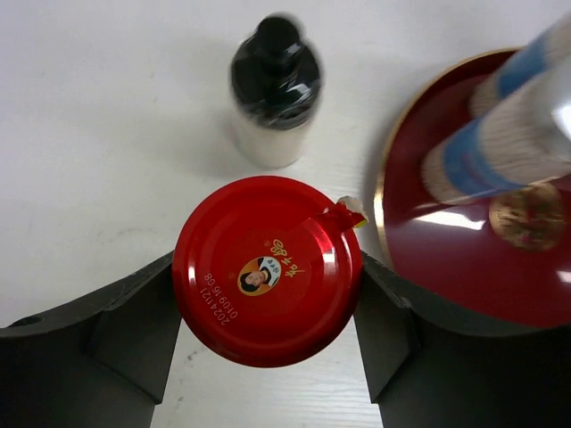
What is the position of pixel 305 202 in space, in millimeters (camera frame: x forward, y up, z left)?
(122, 6, -9)

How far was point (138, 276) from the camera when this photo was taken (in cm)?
11.0

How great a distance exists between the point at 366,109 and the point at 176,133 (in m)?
0.18

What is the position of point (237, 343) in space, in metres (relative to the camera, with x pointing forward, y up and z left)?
(0.111, -0.040, 0.013)

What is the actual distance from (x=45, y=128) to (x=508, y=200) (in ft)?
1.40

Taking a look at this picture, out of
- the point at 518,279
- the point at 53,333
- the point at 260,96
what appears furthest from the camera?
the point at 518,279

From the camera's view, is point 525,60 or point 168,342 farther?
point 525,60

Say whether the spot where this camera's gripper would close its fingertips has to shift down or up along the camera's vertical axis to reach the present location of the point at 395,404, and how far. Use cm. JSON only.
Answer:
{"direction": "down", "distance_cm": 3.1}

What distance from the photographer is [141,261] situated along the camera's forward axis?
0.30 metres

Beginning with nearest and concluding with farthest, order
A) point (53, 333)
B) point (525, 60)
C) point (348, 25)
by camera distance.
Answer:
point (53, 333) < point (525, 60) < point (348, 25)

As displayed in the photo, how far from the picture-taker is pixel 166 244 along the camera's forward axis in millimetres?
300

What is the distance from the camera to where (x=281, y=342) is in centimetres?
11.2

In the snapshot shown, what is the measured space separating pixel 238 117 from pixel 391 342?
18.4cm

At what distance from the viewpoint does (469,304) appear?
0.998ft

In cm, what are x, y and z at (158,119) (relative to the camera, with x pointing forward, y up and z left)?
(31.4, 9.0, 10.9)

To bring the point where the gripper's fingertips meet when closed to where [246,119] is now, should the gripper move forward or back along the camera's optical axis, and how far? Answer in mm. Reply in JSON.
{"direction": "forward", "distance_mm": 72}

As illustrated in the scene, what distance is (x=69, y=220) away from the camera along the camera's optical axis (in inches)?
11.76

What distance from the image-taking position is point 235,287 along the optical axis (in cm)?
11.5

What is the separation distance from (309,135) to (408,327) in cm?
26.2

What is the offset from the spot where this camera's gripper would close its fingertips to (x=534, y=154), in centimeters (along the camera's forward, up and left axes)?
(4.2, 5.2, -14.7)

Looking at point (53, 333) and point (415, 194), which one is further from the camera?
point (415, 194)

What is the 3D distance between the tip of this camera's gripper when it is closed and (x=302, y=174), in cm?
17.6

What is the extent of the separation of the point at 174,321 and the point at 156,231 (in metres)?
0.19

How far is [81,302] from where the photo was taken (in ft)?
0.29

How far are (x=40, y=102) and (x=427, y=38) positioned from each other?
14.53 inches

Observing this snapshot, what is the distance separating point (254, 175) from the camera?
312 millimetres

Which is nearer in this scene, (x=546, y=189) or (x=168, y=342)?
(x=168, y=342)
